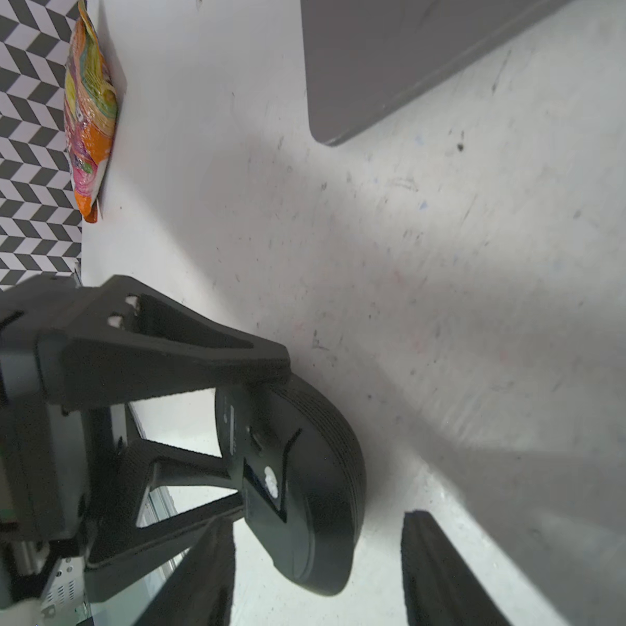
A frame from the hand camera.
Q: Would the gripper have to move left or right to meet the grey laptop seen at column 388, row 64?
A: That's right.
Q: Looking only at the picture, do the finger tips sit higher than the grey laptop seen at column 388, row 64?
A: No.
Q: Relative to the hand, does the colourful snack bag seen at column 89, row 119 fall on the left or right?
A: Left, judging by the image.
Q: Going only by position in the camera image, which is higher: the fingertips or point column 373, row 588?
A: The fingertips are higher in the camera image.
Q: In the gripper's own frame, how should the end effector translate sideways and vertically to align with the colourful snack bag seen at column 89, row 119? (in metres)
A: It's 0.176 m to the left and 0.099 m up.
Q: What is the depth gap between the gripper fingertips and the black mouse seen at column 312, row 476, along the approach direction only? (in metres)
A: 0.017 m in the pointing direction.
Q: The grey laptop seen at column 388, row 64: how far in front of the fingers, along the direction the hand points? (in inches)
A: It's 2.4 in.
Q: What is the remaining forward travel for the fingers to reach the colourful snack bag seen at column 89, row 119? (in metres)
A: 0.295 m ahead.
